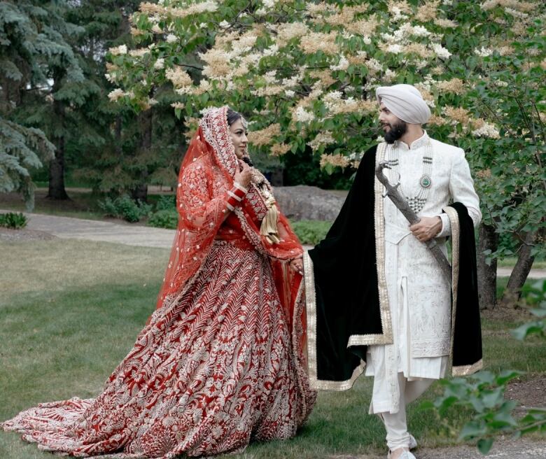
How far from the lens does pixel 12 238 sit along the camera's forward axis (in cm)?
1628

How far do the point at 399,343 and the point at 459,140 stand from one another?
3261 millimetres

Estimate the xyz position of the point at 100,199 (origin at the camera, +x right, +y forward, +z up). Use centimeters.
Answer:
(-534, 2608, 92)

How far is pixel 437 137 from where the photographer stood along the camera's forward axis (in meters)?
7.25

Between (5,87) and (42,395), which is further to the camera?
(5,87)

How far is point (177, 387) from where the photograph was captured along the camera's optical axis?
4637 millimetres

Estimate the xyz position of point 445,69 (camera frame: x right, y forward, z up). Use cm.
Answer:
(157, 767, 146)

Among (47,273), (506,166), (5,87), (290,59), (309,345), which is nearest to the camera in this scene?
(309,345)

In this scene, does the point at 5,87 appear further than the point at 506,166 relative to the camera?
Yes

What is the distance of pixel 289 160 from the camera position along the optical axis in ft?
91.9

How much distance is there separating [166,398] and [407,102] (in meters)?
2.06

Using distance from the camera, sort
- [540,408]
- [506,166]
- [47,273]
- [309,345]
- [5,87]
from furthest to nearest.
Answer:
[5,87] → [47,273] → [506,166] → [309,345] → [540,408]

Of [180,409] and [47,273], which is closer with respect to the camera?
[180,409]

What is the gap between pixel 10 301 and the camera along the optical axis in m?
10.3

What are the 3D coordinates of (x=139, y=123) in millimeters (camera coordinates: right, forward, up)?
(-3662, 23125, 2912)

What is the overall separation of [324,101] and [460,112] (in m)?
1.13

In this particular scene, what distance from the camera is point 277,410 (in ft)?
15.8

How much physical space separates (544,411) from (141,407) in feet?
10.9

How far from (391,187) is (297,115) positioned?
3238mm

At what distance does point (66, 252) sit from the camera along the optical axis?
14.6m

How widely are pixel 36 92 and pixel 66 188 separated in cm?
1033

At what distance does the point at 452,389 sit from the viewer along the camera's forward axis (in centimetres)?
178

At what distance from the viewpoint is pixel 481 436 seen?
1.90 meters
